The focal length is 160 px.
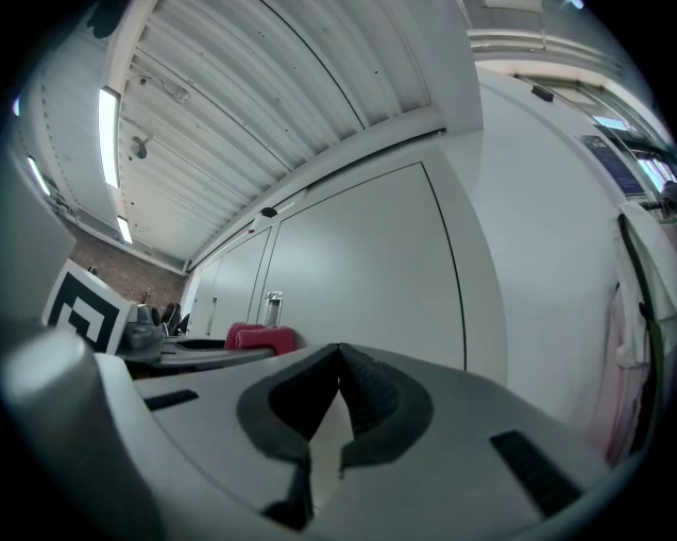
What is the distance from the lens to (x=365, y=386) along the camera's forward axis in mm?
74

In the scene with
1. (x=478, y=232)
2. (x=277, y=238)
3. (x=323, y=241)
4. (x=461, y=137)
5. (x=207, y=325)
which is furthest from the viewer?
(x=461, y=137)

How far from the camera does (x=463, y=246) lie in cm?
11.4

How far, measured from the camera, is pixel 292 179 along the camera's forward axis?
1186 millimetres

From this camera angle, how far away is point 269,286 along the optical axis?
9.56 inches

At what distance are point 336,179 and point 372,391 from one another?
4.057 ft

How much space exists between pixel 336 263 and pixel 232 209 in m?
2.148

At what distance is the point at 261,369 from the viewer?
6.6cm

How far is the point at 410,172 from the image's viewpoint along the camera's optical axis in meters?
0.169

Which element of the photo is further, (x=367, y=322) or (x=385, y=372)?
(x=367, y=322)

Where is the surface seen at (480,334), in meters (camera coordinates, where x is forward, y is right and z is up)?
(0.088, 0.101, -0.046)

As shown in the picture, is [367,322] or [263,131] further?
[263,131]

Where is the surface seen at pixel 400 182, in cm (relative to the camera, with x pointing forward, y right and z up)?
(17.4, 7.5, 10.7)

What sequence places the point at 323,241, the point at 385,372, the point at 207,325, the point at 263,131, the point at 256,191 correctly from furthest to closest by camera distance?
the point at 256,191
the point at 263,131
the point at 207,325
the point at 323,241
the point at 385,372

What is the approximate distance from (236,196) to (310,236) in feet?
6.093

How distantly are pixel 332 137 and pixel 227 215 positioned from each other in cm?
164.8

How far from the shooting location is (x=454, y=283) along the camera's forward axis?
0.111 meters

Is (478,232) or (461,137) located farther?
(461,137)

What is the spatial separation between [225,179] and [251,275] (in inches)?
65.84

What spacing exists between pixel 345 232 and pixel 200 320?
1.780ft

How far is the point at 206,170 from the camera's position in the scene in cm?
116.0

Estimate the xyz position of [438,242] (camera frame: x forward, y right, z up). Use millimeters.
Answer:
(128, 89, 24)

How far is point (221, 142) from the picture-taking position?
36.91 inches
